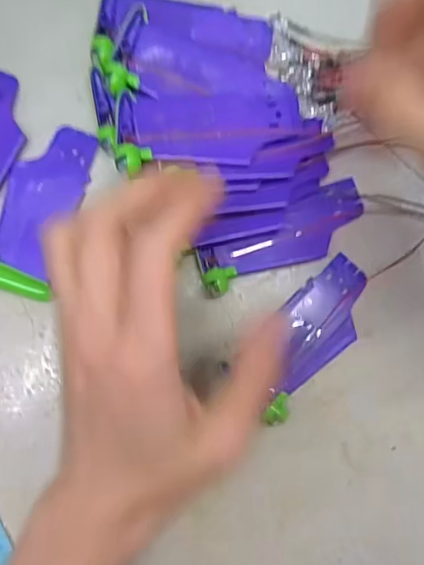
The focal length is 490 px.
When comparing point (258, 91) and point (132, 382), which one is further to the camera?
point (258, 91)

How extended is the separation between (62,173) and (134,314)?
12.0 centimetres

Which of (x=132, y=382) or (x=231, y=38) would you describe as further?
(x=231, y=38)

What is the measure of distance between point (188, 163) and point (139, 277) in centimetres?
8.7

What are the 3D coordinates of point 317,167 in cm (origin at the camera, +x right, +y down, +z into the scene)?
(5.4, -5.7, 25.8)

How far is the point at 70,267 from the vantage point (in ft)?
0.605

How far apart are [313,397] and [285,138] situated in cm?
13.3

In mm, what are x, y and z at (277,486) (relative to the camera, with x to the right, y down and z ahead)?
(35, 109, 248)

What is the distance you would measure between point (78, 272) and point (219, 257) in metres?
0.090

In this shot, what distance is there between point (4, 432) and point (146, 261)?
142 millimetres

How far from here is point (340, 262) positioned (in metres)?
0.262

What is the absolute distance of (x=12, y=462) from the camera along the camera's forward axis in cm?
24.8

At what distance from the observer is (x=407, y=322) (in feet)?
0.851

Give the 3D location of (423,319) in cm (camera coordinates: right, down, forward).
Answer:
(11.3, 2.1, 25.9)

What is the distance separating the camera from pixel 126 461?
176mm

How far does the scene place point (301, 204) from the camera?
26.3 centimetres

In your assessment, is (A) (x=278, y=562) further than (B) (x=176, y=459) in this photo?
Yes

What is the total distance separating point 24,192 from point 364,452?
0.226 m

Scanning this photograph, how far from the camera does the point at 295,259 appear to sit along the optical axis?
25.8 centimetres

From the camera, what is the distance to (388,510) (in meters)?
0.248

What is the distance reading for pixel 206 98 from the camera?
0.252m
